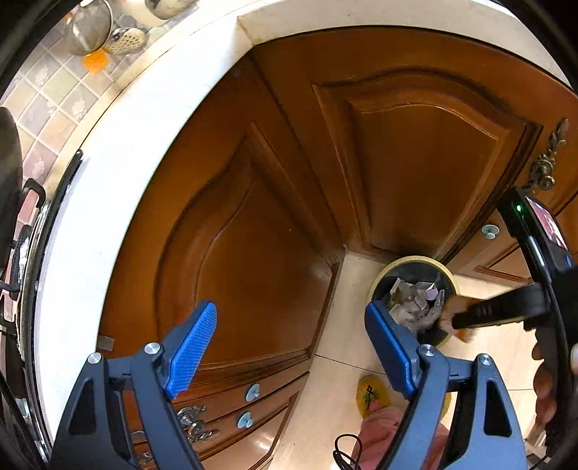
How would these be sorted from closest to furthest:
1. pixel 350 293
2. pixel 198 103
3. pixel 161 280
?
pixel 198 103 < pixel 161 280 < pixel 350 293

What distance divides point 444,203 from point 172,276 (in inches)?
14.60

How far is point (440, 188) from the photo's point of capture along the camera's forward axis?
0.871 ft

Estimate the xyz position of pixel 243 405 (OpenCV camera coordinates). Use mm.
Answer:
(-72, 270, 276)

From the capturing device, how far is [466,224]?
0.309 meters

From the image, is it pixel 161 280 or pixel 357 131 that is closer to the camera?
pixel 161 280

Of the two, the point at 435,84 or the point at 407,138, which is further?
the point at 407,138

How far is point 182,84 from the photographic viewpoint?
0.108 meters

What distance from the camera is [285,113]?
24.9 cm

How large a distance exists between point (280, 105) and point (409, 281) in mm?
583

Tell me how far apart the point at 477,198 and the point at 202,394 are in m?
0.446

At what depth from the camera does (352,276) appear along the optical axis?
73.1 cm

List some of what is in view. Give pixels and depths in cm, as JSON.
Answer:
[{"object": "white counter", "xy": [117, 151], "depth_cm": 8.5}]

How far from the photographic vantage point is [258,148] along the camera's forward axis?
22.8 cm

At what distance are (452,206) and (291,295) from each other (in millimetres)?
314

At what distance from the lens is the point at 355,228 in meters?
0.529

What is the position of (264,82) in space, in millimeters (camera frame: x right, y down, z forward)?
(-26, -163, 200)

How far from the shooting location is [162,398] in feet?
0.147
